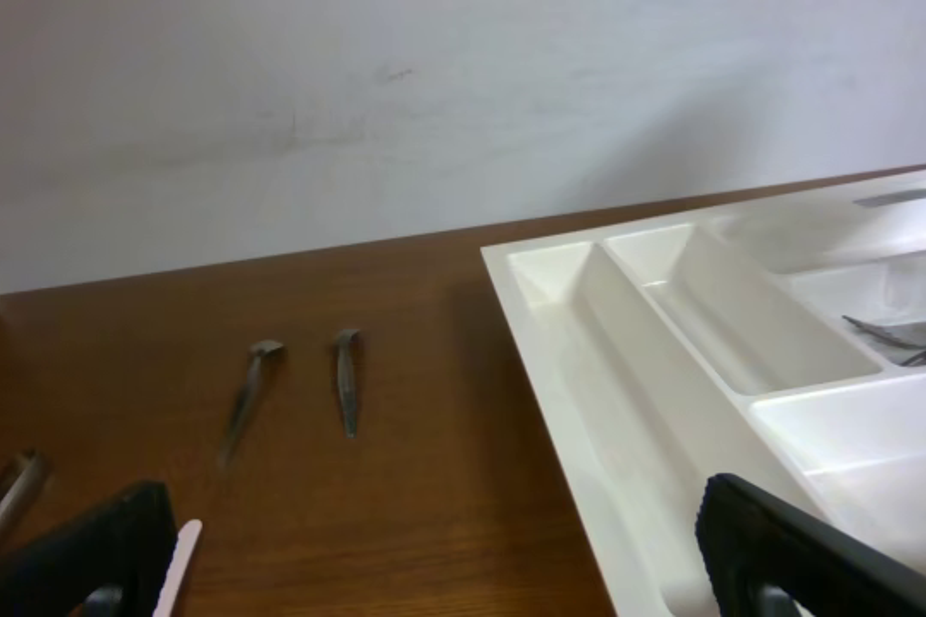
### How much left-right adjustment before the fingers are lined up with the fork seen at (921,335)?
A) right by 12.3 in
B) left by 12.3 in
A)

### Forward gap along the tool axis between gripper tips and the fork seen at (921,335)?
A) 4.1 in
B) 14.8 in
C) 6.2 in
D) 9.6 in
D)

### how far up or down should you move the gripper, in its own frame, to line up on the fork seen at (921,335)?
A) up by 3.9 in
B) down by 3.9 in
B)

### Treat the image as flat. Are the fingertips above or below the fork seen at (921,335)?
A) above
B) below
B)

